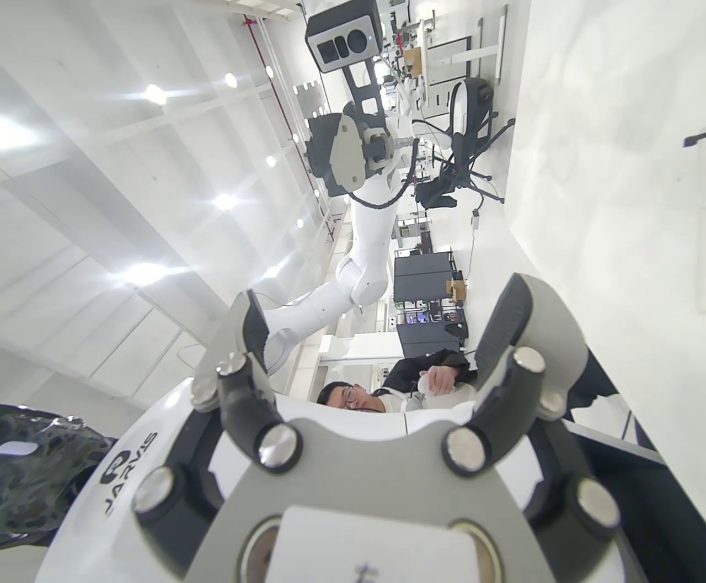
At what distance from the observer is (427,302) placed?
5.231 meters

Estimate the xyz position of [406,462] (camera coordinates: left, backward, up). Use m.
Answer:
(-0.007, -0.056, -0.044)

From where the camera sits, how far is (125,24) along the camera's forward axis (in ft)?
11.424

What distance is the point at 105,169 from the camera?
3252 mm

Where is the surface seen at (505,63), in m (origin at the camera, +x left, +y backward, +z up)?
(-1.093, -2.048, 1.738)

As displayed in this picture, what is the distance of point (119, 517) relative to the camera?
250 millimetres

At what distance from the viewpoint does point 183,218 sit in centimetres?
394.0

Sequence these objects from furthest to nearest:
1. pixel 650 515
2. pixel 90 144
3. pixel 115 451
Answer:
1. pixel 90 144
2. pixel 650 515
3. pixel 115 451

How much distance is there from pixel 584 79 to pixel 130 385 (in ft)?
16.952

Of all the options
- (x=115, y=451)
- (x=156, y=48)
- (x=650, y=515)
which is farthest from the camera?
(x=156, y=48)

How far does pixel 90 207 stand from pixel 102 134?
97.4 centimetres

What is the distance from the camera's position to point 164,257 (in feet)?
12.562

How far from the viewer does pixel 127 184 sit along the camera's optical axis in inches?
135.32

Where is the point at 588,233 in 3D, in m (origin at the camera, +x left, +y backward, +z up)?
(-0.229, -0.262, 0.041)

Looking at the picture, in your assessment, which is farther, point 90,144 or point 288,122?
point 288,122

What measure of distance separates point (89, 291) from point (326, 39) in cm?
476.9

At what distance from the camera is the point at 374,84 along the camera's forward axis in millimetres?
278

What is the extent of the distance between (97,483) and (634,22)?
68.1 centimetres

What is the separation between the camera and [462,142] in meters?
2.344

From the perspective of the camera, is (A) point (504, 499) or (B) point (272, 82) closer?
(A) point (504, 499)

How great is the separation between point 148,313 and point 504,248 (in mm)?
4962

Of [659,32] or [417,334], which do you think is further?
[417,334]

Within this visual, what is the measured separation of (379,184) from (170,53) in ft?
19.466
